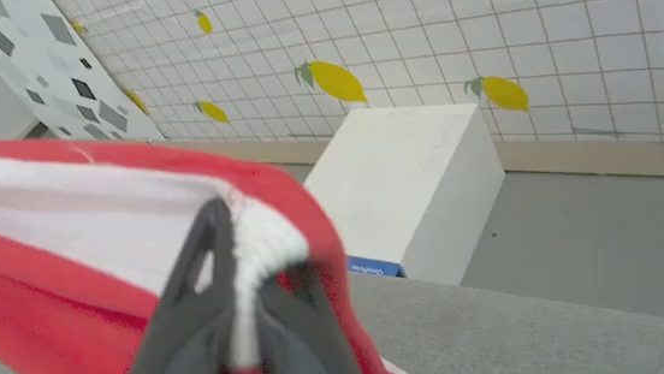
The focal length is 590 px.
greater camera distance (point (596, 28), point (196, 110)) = point (196, 110)
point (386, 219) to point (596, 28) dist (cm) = 30.0
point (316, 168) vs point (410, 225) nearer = point (410, 225)
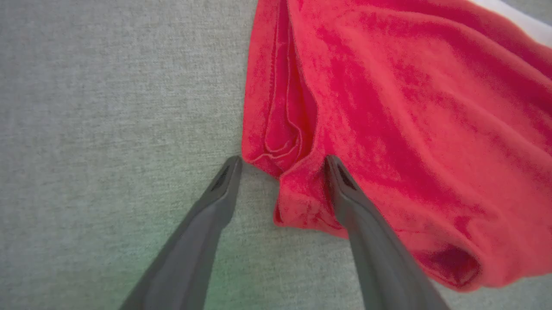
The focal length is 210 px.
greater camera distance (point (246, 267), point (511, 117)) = point (511, 117)
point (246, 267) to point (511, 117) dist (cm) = 20.1
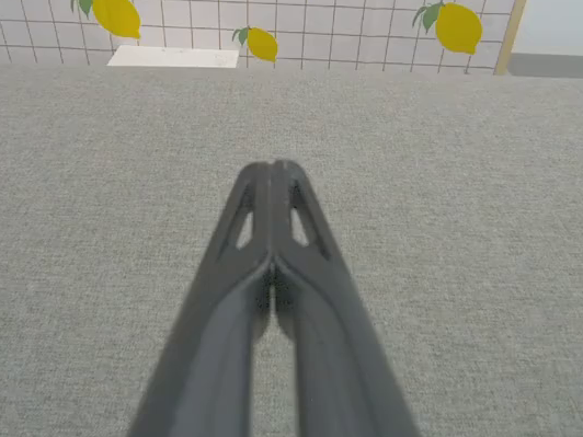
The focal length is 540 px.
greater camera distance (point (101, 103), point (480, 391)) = point (101, 103)
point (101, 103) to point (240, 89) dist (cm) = 9.7
